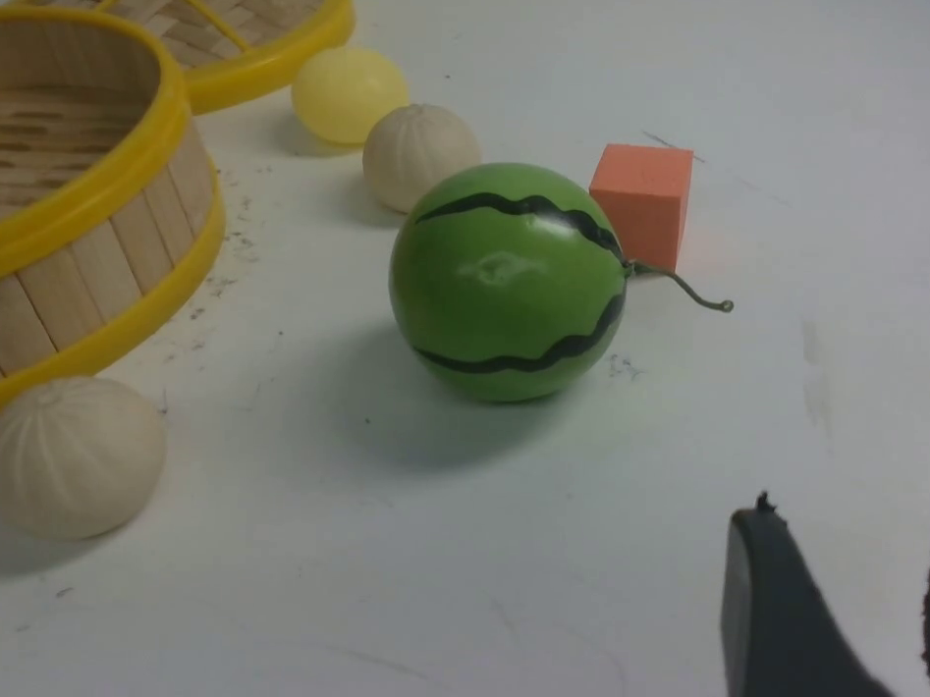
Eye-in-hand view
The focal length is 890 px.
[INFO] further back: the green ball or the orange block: the orange block
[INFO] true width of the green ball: 2.7 inches
